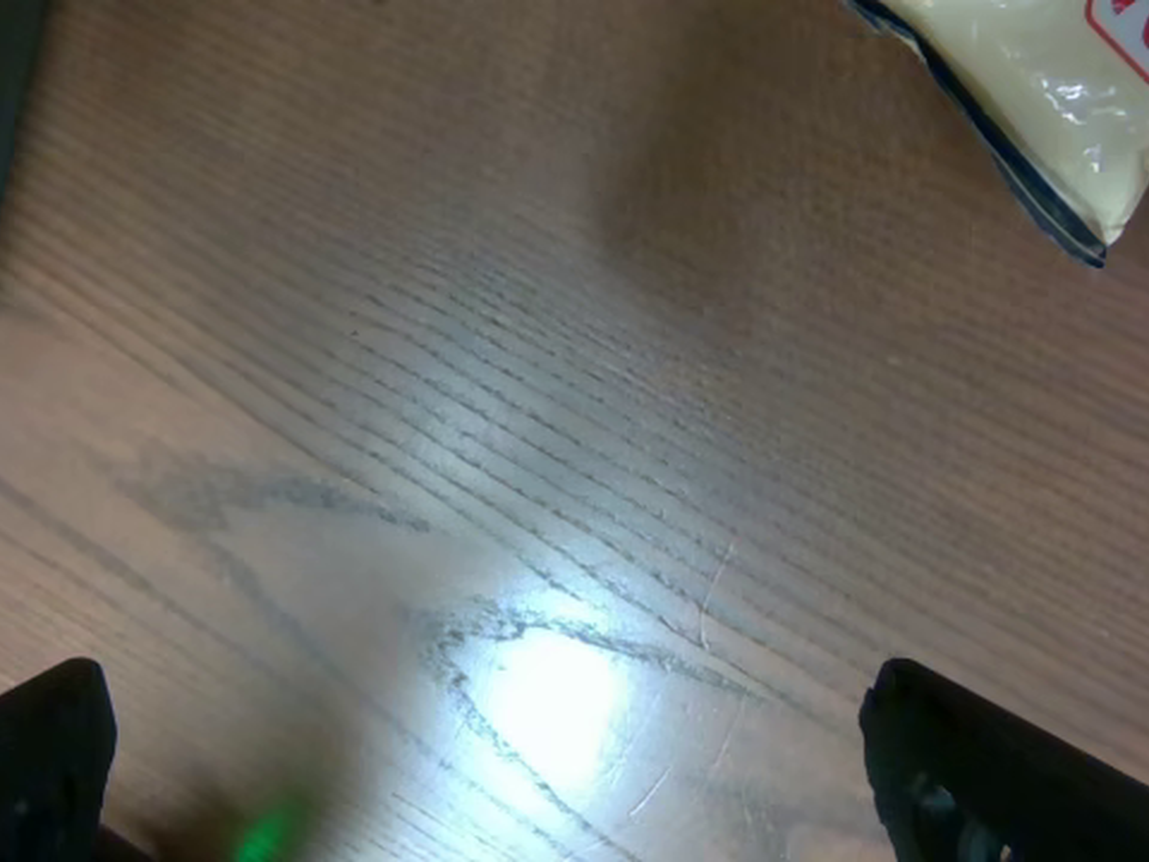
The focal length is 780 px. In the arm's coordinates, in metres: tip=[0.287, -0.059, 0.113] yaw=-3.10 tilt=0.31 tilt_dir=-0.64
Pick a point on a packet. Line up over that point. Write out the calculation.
Packet: pixel (1087, 82)
Spot straight below the gripper: (586, 439)
Error right in the picture ≈ 0.088 m
Error up in the picture ≈ 0.082 m
Picture right, in the arm's axes = (cos(yaw), sin(yaw)) = (cos(-3.10), sin(-3.10)) = (-0.999, -0.042)
Picture up, in the arm's axes = (-sin(yaw), cos(yaw)) = (0.042, -0.999)
Move = error right * picture right + error up * picture up = 0.088 * (-0.999, -0.042) + 0.082 * (0.042, -0.999) = (-0.084, -0.086) m
New position = tip + move = (0.287, -0.059) + (-0.084, -0.086) = (0.203, -0.145) m
Length of the move = sqrt((-0.084)^2 + (-0.086)^2) = 0.120 m
Lined up to begin with (within 0.02 m)? 0.120 >= 0.02, so no
